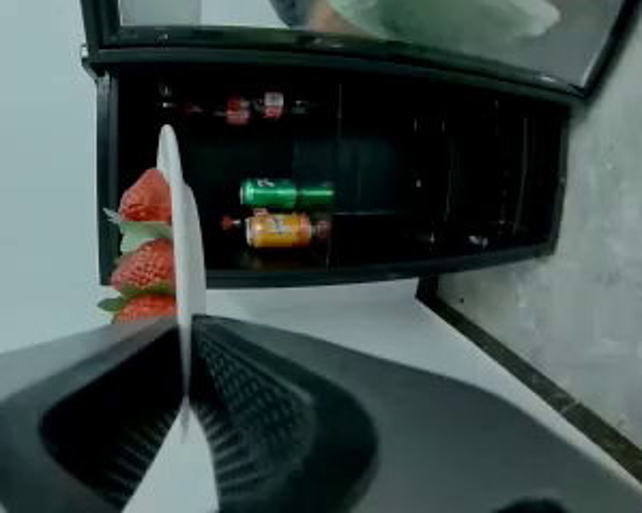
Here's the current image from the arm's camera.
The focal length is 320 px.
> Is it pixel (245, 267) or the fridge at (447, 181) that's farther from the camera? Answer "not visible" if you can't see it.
The fridge at (447, 181) is the farther one.
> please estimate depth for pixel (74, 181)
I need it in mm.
About 759 mm from the camera.
